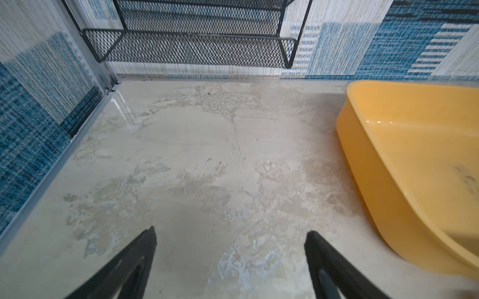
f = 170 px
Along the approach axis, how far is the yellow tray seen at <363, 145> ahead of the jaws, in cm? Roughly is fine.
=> Roughly 12 cm ahead of the tips.
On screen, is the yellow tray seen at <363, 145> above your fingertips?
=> Yes.
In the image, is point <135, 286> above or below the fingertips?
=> In the image, point <135, 286> is below the fingertips.
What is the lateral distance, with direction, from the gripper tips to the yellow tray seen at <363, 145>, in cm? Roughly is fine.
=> Roughly 16 cm to the right.
